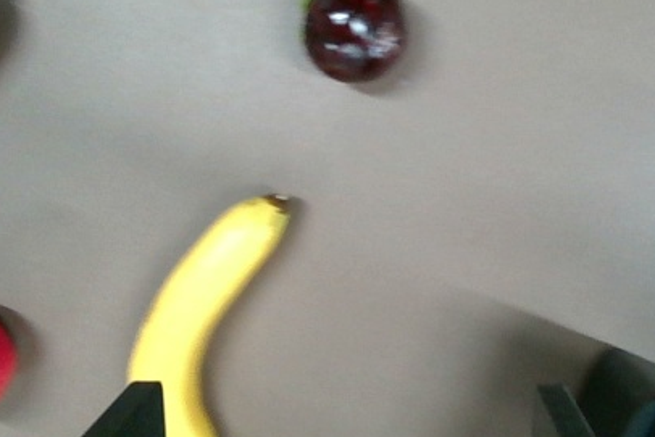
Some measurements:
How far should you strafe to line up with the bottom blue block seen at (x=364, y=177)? Not in view.
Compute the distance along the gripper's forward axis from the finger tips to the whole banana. 20.2 cm.
